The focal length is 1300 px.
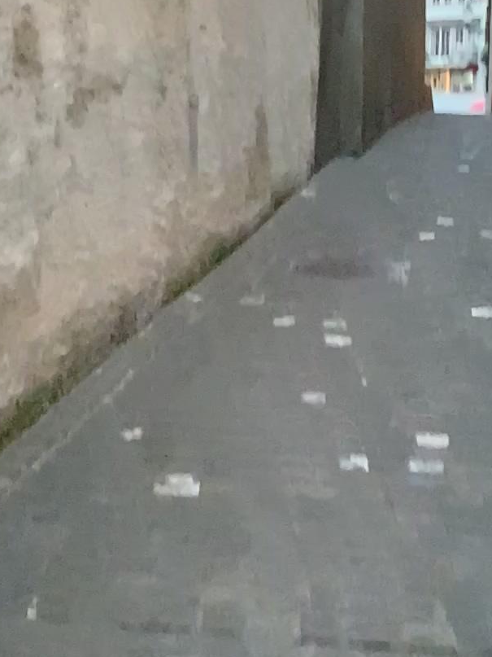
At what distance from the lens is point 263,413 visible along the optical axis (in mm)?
3533

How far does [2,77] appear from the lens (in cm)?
323

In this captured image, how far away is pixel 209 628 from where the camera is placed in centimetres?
240

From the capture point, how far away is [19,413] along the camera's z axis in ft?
11.3

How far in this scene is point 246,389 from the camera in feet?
12.2

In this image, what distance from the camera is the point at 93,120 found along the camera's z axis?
3.99 m

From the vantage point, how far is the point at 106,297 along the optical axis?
4164 mm
